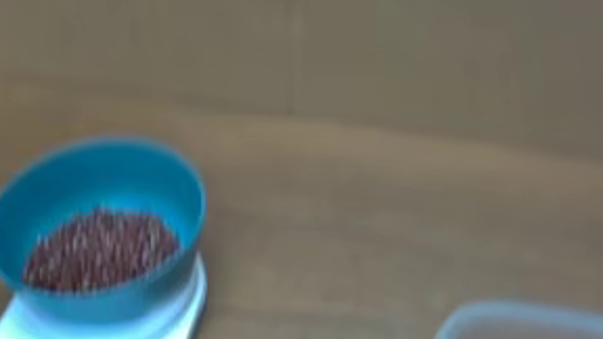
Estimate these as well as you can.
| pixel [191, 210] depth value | 53.0 cm |
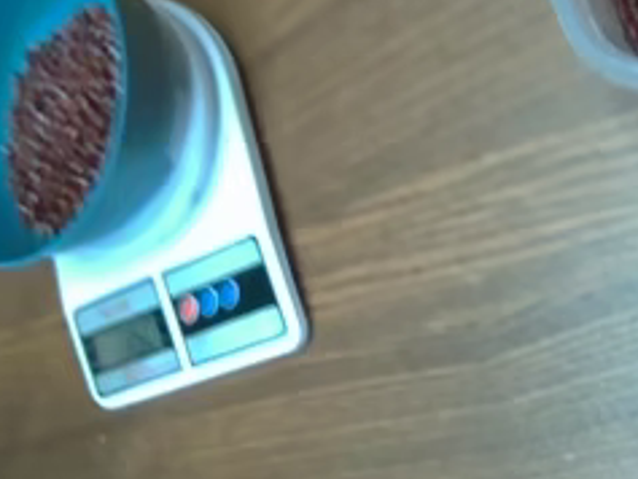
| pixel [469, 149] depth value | 41.3 cm |
